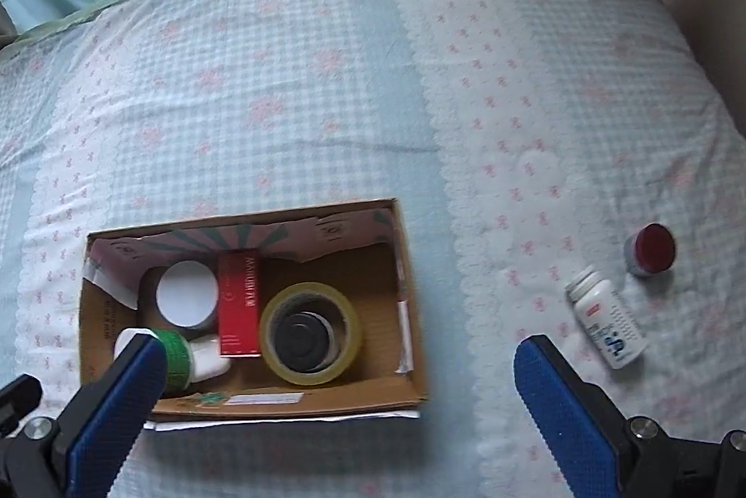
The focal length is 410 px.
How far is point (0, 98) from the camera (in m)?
0.638
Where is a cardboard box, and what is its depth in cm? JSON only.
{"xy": [422, 385], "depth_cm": 28.5}
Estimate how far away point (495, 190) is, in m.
0.426
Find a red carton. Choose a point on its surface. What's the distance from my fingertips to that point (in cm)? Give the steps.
Where the fingertips would meet: at (341, 336), depth ≈ 12.9 cm
Red carton: at (241, 304), depth ≈ 38.2 cm
Ahead = object depth - fingertip depth = 38.2 - 12.9 = 25.3 cm
Right of the fingertips ≈ -9.4 cm
Down from the fingertips ≈ 4.2 cm
Distance = sqrt(ahead^2 + right^2 + down^2) = sqrt(25.3^2 + (-9.4)^2 + 4.2^2) = 27.3 cm
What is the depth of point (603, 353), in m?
0.331
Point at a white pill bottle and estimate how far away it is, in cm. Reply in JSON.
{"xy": [604, 318], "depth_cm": 32.6}
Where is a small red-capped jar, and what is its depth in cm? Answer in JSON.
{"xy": [651, 249], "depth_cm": 33.9}
